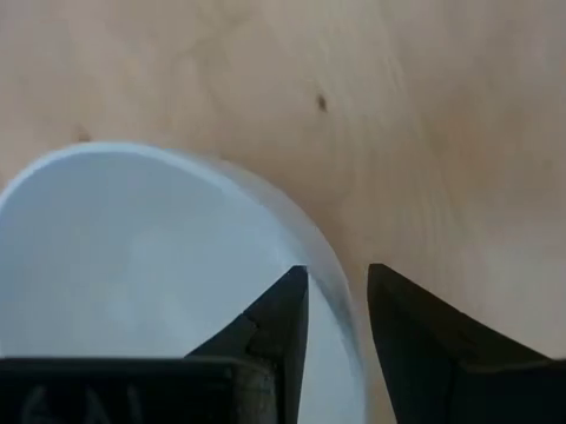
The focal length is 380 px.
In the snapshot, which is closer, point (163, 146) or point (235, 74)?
point (235, 74)

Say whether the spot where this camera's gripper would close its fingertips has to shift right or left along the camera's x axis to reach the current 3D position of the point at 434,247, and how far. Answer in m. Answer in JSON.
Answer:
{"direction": "right", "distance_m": 0.049}

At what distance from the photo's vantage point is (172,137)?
0.19m

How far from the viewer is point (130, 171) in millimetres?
146

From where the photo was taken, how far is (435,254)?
158 millimetres

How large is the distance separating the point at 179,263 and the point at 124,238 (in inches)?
1.06

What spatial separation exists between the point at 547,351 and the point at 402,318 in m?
0.12

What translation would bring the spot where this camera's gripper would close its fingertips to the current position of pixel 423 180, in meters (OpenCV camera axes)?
(0.042, -0.032, 0.044)

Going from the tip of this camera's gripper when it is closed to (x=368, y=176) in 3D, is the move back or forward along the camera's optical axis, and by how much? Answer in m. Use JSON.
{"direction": "forward", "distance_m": 0.051}

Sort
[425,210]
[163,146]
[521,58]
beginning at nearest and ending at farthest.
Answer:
[521,58], [425,210], [163,146]

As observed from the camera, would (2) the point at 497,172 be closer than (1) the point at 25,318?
Yes

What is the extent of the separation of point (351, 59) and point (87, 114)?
5.52 inches

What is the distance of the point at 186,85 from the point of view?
17.8cm

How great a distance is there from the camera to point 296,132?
166 millimetres

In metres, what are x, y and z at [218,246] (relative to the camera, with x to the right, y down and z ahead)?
(-0.029, 0.016, 0.174)

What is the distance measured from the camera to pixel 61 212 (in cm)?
15.1

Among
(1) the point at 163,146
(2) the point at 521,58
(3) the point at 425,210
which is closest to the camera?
(2) the point at 521,58

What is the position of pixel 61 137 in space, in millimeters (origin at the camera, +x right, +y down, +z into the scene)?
(-121, -41, 213)

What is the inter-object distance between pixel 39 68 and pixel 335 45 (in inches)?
6.31

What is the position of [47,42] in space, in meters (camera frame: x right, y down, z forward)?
(-0.121, -0.087, 0.200)

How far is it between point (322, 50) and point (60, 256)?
0.455 feet

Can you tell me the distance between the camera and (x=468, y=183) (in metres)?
0.15

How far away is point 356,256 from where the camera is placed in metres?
0.17

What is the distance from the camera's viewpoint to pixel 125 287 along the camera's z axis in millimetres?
183

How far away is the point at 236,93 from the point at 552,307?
160 millimetres

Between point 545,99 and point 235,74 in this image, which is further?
point 235,74

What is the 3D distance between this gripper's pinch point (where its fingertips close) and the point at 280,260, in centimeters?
6.0
